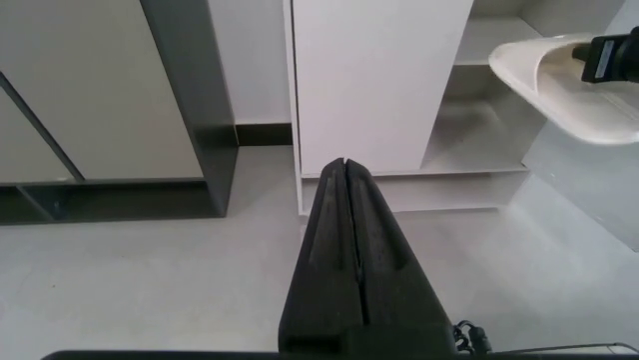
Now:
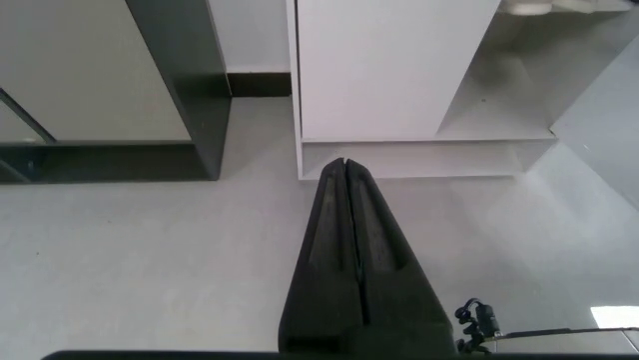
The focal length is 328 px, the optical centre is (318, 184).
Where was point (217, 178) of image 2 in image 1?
[224, 216]
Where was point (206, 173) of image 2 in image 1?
[215, 210]
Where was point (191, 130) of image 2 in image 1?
[203, 167]
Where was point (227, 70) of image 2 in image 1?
[235, 122]
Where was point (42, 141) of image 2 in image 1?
[73, 180]
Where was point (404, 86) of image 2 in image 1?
[387, 124]
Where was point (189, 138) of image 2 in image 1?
[201, 175]
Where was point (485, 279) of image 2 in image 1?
[479, 303]
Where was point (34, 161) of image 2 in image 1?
[60, 202]
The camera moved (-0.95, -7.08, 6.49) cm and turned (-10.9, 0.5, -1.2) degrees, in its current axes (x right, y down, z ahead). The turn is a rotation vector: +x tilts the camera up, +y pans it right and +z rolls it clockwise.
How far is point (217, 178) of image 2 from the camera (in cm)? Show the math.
Match in image 1: (224, 216)
Lens distortion: small
Without the rotation = (224, 216) rotated by (10.9, -0.5, 1.2) degrees = (221, 151)
Shift in y = 151 - 178 = -27 px
Pixels from centre = 151 - 184 = -33 px
Depth = (focal length * move down - pixels from centre * move ahead) / shift = (328 * (-7.08) - (-33) * 6.49) / (-27) = (-2322.24 - (-214.17)) / (-27) = -2108.07 / (-27) = 78.1 cm
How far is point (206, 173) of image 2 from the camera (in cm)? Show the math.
Match in image 1: (215, 210)
Lens distortion: small
Without the rotation = (215, 210) rotated by (10.9, -0.5, 1.2) degrees = (212, 145)
Shift in y = 145 - 173 = -28 px
Pixels from centre = 145 - 184 = -39 px
Depth = (focal length * move down - pixels from centre * move ahead) / shift = (328 * (-7.08) - (-39) * 6.49) / (-28) = (-2322.24 - (-253.11)) / (-28) = -2069.13 / (-28) = 73.9 cm
